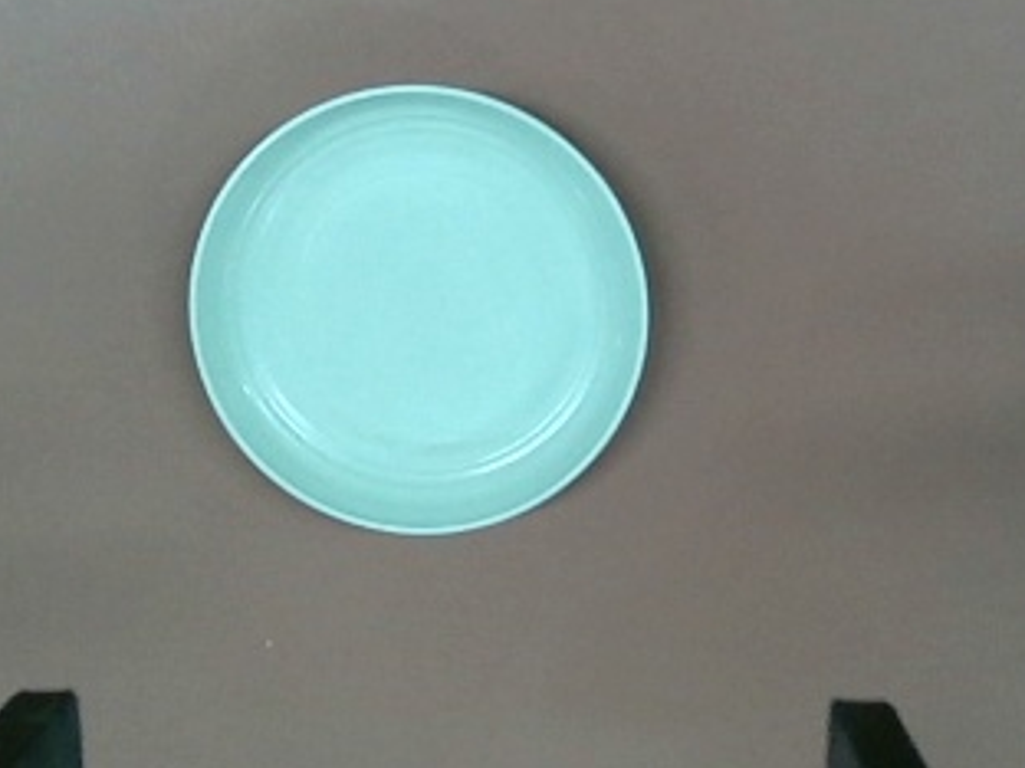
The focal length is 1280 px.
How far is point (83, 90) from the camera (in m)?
0.562
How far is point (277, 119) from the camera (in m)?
0.562
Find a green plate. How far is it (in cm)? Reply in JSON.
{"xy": [422, 313], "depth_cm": 56.9}
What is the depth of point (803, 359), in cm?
57.6
